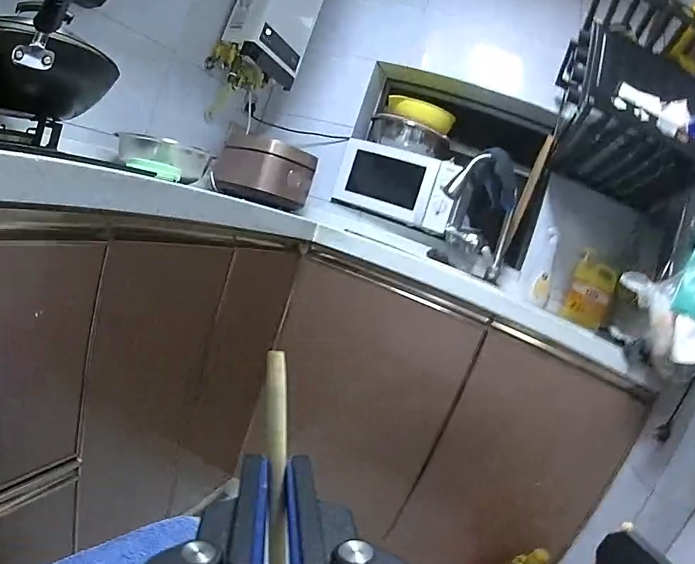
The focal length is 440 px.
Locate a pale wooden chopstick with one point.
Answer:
(277, 414)

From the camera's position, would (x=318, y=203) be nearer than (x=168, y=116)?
No

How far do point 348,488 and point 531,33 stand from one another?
1.677 m

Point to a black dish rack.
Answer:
[640, 109]

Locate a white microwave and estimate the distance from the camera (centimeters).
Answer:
(391, 183), 149.3 centimeters

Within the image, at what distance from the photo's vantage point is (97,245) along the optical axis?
1.391 feet

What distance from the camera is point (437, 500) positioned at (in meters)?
0.935

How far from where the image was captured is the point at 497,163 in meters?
1.186

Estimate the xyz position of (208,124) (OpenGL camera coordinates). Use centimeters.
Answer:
(-44.7, 55.0, -136.2)

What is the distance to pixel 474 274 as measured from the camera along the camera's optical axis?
1358 mm

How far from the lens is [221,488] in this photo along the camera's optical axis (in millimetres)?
1057

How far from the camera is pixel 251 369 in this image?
0.969 metres

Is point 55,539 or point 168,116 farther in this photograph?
point 168,116

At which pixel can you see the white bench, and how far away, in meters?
[14,173], 0.287 meters

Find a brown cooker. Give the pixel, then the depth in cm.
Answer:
[267,169], 129.4 cm

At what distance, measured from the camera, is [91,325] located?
1.473 feet

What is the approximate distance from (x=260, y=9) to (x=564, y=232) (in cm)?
120.6

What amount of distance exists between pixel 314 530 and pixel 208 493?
107.2cm

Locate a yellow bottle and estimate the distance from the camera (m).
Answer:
(587, 297), 1.256 m

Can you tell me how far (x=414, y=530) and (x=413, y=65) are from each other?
152.1 centimetres

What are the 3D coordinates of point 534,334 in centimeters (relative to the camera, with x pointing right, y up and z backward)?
(40.7, -9.9, -87.9)

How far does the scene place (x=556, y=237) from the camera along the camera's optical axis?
134.7 cm

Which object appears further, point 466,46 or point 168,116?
point 466,46
